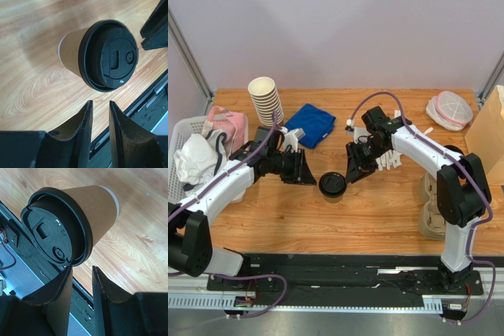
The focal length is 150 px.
| fingertip distance (the black lid located at (x=109, y=56)) | 5cm |
